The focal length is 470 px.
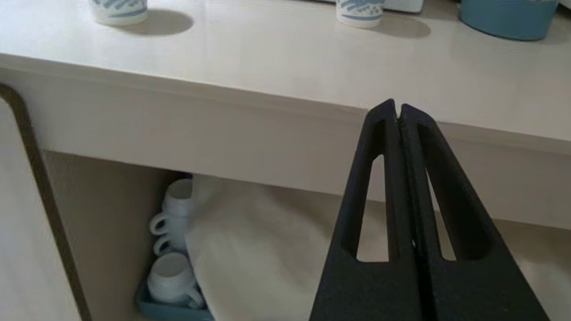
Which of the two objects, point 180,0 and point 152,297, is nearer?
point 180,0

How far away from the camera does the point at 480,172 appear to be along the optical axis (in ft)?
1.332

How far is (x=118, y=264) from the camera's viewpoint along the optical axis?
0.712 meters

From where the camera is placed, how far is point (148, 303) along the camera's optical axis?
2.561 feet

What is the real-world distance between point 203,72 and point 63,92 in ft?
0.420

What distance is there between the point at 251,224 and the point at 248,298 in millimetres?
107

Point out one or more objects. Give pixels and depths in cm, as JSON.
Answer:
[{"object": "cloth", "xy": [298, 278], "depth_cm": 69.8}]

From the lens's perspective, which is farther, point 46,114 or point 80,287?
point 80,287

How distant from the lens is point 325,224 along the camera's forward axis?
705 mm

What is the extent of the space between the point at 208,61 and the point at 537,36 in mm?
396

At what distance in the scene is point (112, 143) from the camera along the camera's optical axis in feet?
1.568

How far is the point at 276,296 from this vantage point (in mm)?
708

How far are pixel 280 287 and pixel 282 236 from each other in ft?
0.237

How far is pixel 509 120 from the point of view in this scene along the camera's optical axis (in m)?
0.387

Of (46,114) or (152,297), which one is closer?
(46,114)

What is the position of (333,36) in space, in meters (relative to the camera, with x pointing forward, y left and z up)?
(0.509, -0.053, 0.134)

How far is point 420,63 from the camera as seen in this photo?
1.535 feet

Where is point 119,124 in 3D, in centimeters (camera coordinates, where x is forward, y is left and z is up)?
(46.0, 14.8, 3.4)
